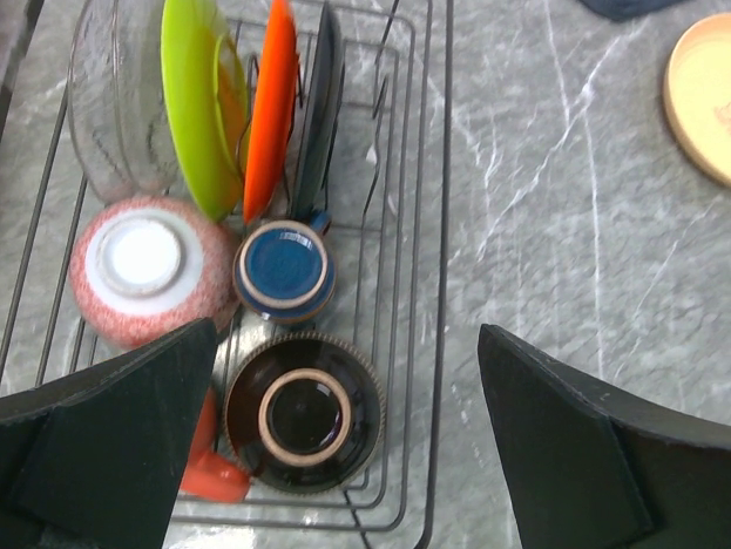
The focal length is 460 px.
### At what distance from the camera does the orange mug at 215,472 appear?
Around 25.3 cm.

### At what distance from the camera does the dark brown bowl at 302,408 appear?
Around 26.7 cm.

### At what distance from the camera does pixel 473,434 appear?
Around 36.4 cm.

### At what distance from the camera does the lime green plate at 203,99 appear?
Around 25.6 cm.

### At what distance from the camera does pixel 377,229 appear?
Around 38.8 cm.

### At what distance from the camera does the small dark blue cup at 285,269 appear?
Around 26.5 cm.

